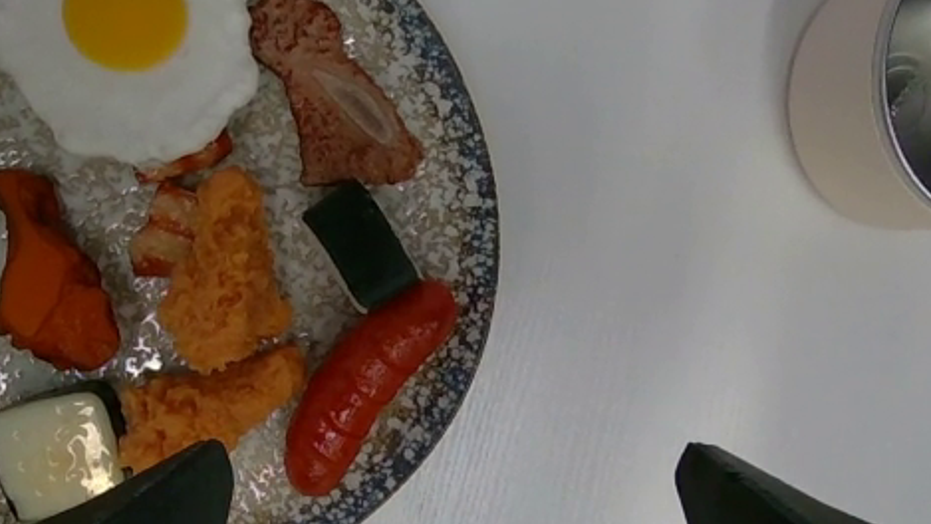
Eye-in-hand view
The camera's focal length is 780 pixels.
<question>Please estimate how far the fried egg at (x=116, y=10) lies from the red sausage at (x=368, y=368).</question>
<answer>5.8 in.</answer>
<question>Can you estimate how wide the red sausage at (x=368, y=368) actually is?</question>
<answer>1.1 in.</answer>
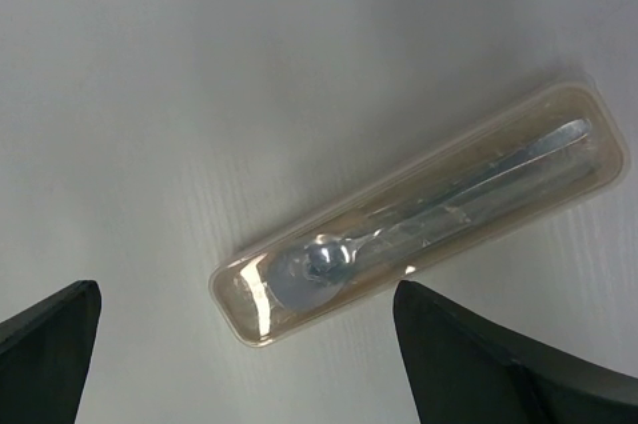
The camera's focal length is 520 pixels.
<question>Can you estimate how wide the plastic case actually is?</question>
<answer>1.9 in.</answer>
